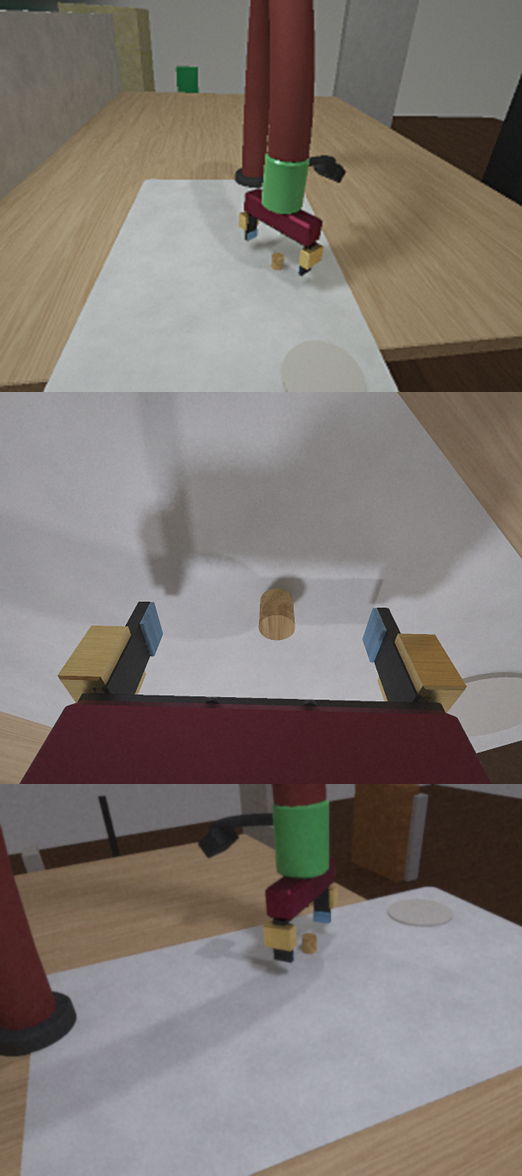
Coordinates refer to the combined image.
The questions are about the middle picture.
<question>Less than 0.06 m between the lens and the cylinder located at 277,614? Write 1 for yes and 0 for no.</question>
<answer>0</answer>
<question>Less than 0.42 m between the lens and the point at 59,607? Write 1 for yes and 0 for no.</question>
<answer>1</answer>
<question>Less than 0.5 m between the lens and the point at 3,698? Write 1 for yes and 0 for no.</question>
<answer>1</answer>
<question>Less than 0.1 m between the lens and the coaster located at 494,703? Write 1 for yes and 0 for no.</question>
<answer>0</answer>
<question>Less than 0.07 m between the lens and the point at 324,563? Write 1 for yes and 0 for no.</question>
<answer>0</answer>
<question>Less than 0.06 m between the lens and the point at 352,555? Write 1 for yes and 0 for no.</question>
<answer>0</answer>
